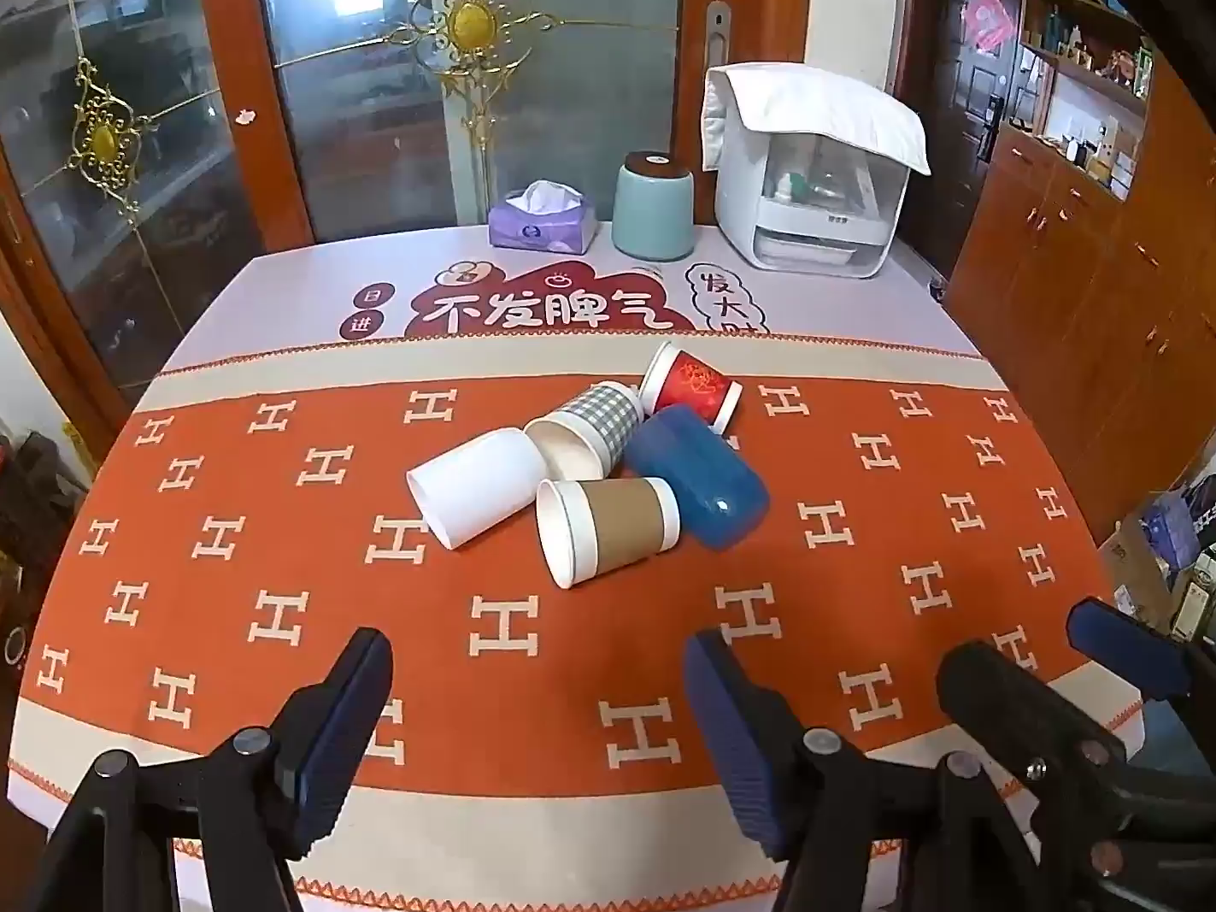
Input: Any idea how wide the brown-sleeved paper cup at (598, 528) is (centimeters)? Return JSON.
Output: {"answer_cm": 6.0}
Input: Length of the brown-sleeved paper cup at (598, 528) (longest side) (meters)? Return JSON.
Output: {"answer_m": 0.100}
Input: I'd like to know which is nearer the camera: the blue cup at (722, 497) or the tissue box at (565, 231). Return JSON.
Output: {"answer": "blue cup"}
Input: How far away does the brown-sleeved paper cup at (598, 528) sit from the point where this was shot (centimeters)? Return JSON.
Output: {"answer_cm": 33.7}
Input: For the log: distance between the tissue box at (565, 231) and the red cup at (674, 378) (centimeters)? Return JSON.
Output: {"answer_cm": 35.5}
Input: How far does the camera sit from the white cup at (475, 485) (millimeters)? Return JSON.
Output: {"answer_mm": 373}
